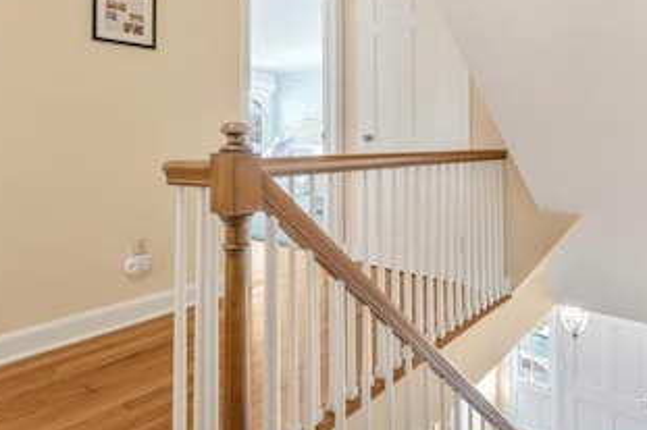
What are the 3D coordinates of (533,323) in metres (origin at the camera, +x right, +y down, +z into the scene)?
(1.41, 0.67, 3.12)

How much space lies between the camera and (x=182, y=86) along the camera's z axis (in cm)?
257

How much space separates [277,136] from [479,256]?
18.7 ft

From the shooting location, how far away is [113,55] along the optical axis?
230cm

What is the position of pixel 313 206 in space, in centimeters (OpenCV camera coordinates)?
(-2, -5, 179)

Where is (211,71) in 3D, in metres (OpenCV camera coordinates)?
(-0.63, -0.86, 2.67)

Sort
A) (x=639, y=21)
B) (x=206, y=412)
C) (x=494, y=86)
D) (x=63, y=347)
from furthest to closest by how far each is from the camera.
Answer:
(x=63, y=347) > (x=494, y=86) > (x=639, y=21) > (x=206, y=412)

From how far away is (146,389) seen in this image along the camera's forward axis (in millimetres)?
1990

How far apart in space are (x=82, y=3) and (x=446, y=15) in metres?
1.69

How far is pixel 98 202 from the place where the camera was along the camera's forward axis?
7.81 ft

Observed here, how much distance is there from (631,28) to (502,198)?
1.43 metres

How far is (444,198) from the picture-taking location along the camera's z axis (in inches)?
87.8

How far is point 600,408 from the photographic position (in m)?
4.67

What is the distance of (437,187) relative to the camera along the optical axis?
218 centimetres

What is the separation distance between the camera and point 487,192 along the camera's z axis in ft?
8.49

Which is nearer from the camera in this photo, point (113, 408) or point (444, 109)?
point (113, 408)

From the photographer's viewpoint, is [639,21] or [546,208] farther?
[546,208]

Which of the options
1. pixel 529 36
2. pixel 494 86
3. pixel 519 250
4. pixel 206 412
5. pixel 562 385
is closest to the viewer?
pixel 206 412

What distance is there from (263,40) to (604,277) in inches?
182

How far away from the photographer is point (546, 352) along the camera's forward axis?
4994 mm

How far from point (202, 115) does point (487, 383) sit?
416cm

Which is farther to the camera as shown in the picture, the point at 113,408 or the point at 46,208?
the point at 46,208

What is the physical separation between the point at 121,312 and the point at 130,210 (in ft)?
1.63
